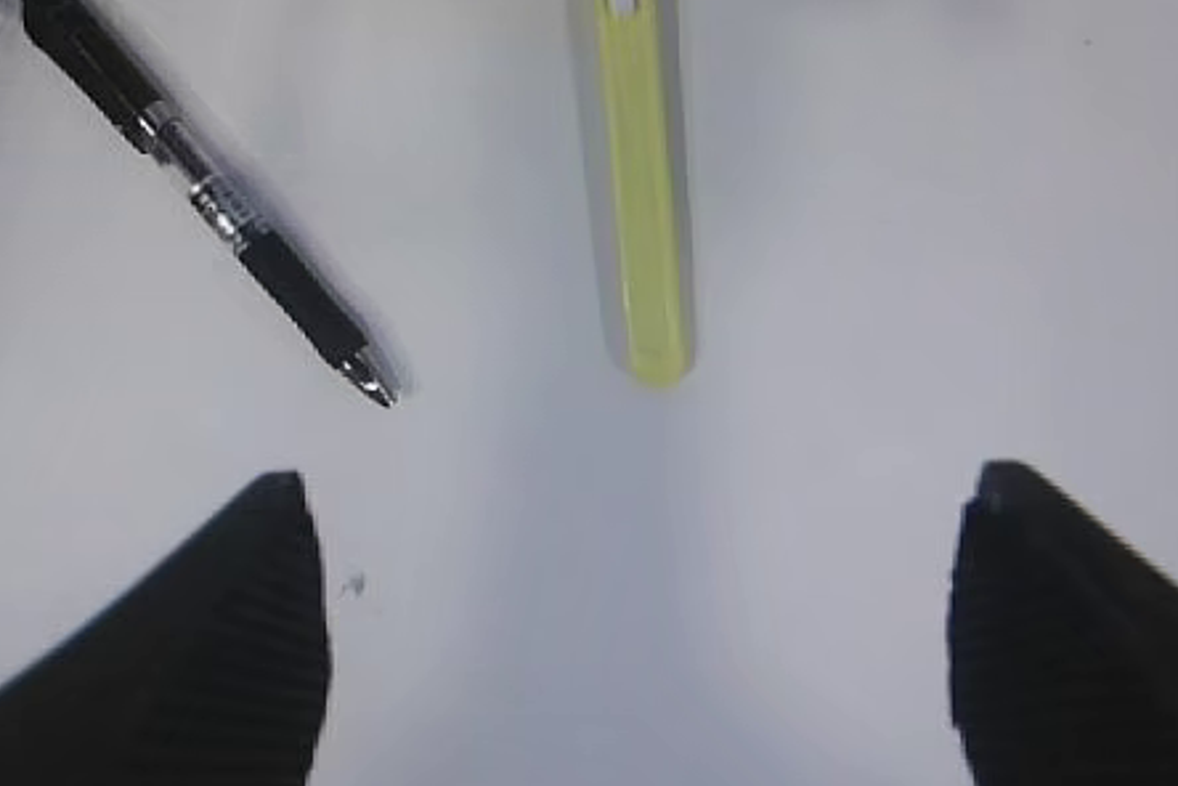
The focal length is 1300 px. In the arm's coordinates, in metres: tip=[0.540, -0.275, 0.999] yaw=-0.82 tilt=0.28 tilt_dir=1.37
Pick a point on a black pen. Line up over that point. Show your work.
Black pen: at (62, 27)
Going straight down, the gripper lands at: (752, 170)
Gap right in the image ≈ -0.175 m
Gap up in the image ≈ 0.034 m
Image right, in the arm's axes = (cos(yaw), sin(yaw)) = (cos(-0.82), sin(-0.82)) = (0.682, -0.731)
Image up, in the arm's axes = (-sin(yaw), cos(yaw)) = (0.731, 0.682)
Move = gap right * image right + gap up * image up = -0.175 * (0.682, -0.731) + 0.034 * (0.731, 0.682) = (-0.094, 0.151) m
New position = tip + move = (0.540, -0.275) + (-0.094, 0.151) = (0.446, -0.124) m
Length of the move = sqrt((-0.094)^2 + 0.151^2) = 0.178 m
Lined up before moving (within 0.02 m)? 0.178 >= 0.02, so no
